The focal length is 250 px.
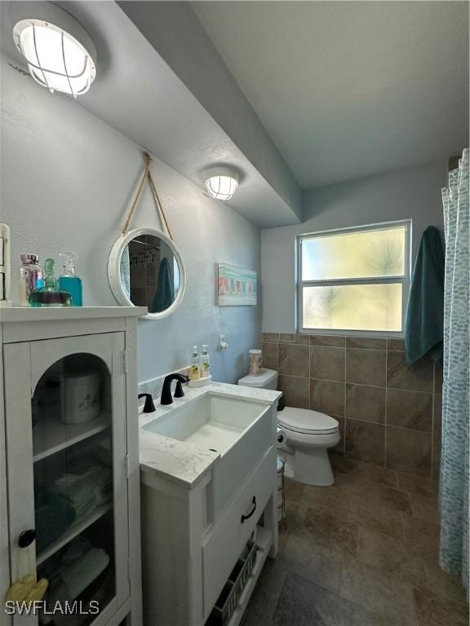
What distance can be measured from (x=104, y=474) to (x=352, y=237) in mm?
2396

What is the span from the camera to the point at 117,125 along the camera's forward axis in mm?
1079

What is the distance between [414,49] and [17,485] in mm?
1990

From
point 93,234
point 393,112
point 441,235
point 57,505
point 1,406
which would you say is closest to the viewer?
point 1,406

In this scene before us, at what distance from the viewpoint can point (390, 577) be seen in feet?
4.00

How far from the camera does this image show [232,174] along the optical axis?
1.40 meters

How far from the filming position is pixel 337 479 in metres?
1.93

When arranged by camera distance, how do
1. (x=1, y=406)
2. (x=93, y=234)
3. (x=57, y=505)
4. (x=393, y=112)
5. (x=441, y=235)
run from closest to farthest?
(x=1, y=406) → (x=57, y=505) → (x=93, y=234) → (x=393, y=112) → (x=441, y=235)

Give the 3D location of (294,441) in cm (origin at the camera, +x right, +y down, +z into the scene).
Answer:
(45, 97, 185)

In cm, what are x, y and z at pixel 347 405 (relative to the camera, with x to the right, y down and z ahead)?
(99, 82, 217)

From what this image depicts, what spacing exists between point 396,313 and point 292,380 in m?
1.08

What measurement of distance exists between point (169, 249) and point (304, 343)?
5.13ft

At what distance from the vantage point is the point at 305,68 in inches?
44.7

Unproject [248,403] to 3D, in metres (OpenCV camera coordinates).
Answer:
(0.07, 0.48, 1.29)

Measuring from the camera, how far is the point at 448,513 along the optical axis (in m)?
1.28

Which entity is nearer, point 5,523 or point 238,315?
point 5,523

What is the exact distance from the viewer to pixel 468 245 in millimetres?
1217

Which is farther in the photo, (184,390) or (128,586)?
(184,390)

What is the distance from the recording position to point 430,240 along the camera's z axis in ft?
6.07

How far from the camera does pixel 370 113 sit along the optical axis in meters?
1.40

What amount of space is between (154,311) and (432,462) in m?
2.35

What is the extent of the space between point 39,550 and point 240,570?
87cm

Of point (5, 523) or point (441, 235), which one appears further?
point (441, 235)
